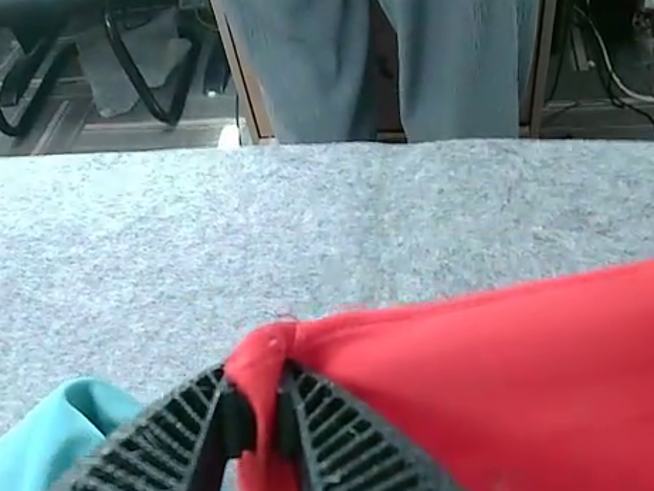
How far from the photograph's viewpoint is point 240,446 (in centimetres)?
11.6

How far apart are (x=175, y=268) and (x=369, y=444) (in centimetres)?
27.8

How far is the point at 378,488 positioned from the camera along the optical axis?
0.289 ft

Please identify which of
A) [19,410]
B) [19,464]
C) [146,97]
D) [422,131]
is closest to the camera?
[19,464]

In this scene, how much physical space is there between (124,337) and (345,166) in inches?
6.50

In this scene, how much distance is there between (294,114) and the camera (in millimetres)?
899

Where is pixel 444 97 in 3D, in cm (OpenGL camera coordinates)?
(14.4, 18.2, -81.1)

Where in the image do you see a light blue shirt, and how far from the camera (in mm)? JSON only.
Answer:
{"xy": [3, 477], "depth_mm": 221}

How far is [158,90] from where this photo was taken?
5.124 feet

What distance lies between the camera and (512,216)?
0.356 m

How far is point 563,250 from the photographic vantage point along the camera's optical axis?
1.106 ft

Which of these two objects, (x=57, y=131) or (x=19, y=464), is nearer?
(x=19, y=464)

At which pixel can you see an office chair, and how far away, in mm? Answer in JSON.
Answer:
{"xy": [60, 7], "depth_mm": 1385}

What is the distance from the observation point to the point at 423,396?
0.416ft

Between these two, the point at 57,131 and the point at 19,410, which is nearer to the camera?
the point at 19,410

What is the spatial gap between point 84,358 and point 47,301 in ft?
0.166

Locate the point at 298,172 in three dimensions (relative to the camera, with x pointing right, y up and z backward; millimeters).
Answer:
(-18, 45, -400)

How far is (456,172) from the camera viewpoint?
38.3cm

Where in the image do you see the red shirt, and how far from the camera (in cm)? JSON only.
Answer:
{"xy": [512, 392], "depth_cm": 12.7}

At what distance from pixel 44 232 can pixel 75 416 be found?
0.667 feet
